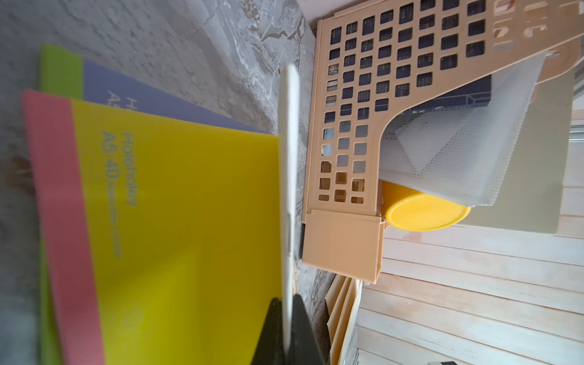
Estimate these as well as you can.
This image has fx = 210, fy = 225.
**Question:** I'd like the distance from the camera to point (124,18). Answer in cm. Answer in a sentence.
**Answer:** Looking through the camera, point (124,18) is about 10 cm away.

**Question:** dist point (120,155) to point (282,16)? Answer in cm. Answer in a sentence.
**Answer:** Point (282,16) lies at a distance from point (120,155) of about 21 cm.

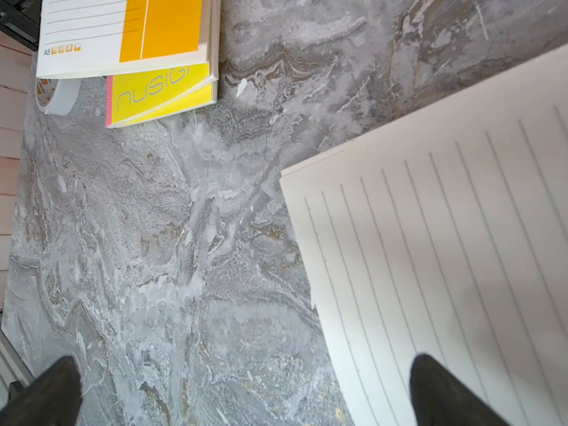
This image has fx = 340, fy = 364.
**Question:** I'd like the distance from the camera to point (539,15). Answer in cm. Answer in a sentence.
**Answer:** Looking through the camera, point (539,15) is about 14 cm away.

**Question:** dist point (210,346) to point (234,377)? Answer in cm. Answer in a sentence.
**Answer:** Point (234,377) lies at a distance from point (210,346) of about 3 cm.

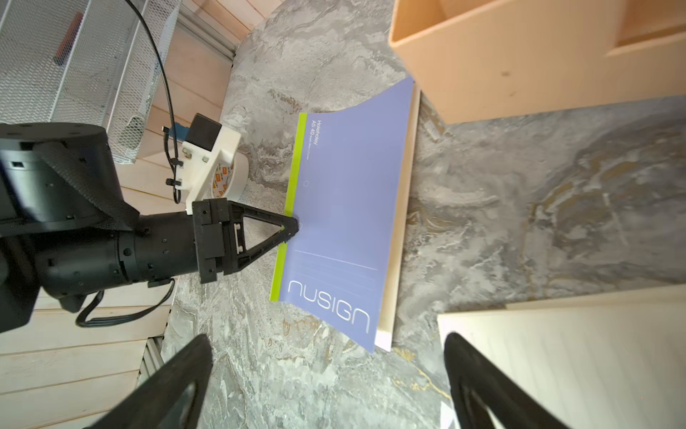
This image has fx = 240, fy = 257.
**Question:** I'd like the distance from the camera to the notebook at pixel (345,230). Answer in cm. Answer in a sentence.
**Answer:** Looking through the camera, the notebook at pixel (345,230) is about 24 cm away.

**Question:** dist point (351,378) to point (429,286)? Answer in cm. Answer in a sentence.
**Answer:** Point (429,286) lies at a distance from point (351,378) of about 10 cm.

